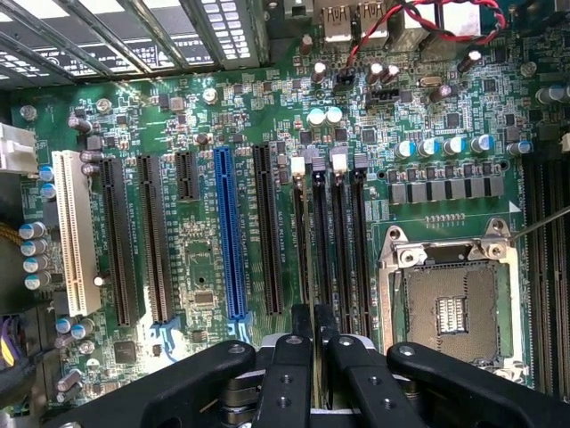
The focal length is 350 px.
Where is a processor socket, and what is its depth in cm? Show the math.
Position in the image: (450, 308)
Edge pixels: (379, 306), (520, 298)
Apparent size = √((520 - 379)² + (306 - 298)²) = 141 px
True size ≈ 7.8 cm
Distance = focal length × true size / apparent size = 350 × 7.8 / 141 = 19.4 cm
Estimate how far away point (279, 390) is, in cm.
8.2
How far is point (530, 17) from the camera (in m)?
0.18
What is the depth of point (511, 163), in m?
0.19
